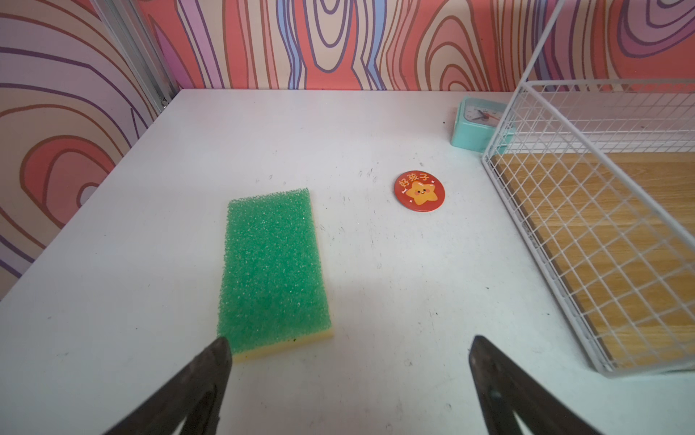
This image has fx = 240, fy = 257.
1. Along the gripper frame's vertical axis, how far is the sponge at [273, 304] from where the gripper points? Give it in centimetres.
Down: 3.3 centimetres.
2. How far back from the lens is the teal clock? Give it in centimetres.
27.8 centimetres.
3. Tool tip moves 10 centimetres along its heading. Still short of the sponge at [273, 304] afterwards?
No.
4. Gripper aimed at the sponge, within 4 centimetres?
No.
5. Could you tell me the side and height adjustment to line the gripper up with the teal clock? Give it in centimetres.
Right: 15.2 centimetres, then up: 5.7 centimetres.
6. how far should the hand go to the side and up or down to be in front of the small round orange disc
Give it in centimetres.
Right: 7.1 centimetres, then up: 0.0 centimetres.
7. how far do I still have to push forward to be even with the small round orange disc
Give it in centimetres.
16.2 centimetres.
